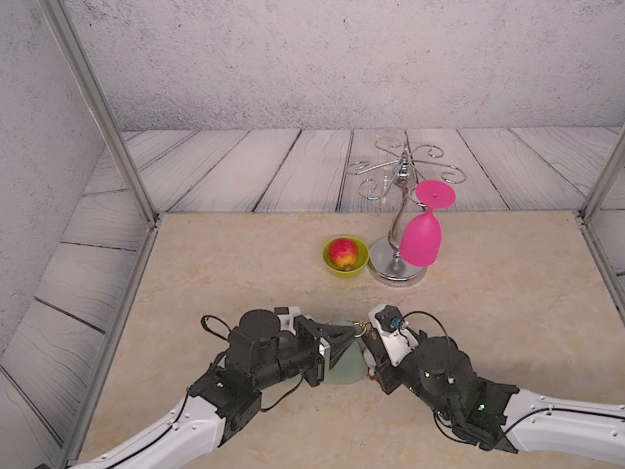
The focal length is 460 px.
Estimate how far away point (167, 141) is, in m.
1.104
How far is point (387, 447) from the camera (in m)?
0.848
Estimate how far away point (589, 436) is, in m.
0.506
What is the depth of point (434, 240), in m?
0.930
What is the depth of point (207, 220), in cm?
123.7
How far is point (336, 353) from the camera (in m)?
0.735
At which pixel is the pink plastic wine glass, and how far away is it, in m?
(422, 236), 0.911 m
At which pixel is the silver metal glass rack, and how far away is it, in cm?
(403, 161), 90.6 cm
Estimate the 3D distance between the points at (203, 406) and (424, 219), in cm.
52.7
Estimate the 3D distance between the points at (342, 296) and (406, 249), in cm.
20.8
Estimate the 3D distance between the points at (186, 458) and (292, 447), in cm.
34.8
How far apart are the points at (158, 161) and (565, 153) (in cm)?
100.1
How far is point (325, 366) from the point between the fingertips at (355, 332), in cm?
8.8
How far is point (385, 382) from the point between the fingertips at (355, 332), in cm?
9.9
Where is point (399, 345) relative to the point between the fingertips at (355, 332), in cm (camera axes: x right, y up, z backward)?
6.4, -0.5, 7.9
